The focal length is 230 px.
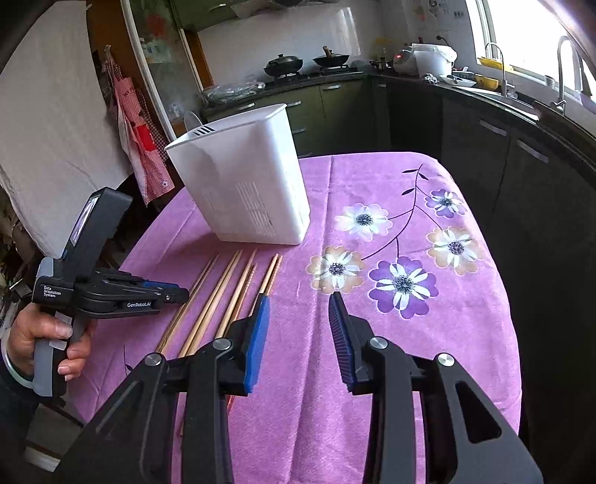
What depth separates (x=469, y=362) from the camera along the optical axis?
0.437 ft

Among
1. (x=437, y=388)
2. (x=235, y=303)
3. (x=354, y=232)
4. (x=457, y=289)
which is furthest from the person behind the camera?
(x=354, y=232)

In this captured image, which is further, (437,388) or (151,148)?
(151,148)

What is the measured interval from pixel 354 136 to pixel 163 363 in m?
1.898

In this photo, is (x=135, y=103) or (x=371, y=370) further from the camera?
(x=135, y=103)

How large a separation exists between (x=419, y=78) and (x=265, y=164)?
128.8cm

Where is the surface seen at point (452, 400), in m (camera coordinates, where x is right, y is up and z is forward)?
(0.048, -0.047, 0.046)

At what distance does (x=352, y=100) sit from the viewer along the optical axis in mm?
1434

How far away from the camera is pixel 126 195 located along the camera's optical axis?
14.6 centimetres

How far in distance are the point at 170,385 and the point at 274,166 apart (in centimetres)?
18.9

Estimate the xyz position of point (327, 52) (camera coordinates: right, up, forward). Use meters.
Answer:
(0.235, 1.428, 1.237)

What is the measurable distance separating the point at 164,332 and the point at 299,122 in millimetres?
1700

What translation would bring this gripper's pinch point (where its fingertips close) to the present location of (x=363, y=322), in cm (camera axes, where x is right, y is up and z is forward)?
(2.8, 0.3, -3.5)

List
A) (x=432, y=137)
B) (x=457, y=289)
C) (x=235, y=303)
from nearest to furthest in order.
(x=457, y=289) < (x=235, y=303) < (x=432, y=137)

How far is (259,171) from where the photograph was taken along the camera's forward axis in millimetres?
210

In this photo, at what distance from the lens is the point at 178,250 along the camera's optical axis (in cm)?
34.0

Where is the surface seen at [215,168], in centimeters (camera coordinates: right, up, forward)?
(-8.4, 8.1, 21.9)

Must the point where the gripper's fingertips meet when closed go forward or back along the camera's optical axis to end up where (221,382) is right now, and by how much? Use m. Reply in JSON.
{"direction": "back", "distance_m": 0.066}

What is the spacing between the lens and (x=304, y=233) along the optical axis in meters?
0.282

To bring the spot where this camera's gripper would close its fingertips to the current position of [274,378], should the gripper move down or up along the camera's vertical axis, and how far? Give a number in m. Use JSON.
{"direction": "down", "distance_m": 0.078}

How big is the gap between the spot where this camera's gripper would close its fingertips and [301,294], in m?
0.102

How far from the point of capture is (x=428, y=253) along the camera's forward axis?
22.5 centimetres

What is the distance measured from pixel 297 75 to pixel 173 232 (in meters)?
1.779

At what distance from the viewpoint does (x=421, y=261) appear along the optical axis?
0.220 m

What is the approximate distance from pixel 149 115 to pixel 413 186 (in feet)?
4.320

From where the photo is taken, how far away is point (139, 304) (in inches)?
6.09

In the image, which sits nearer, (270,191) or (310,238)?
(270,191)
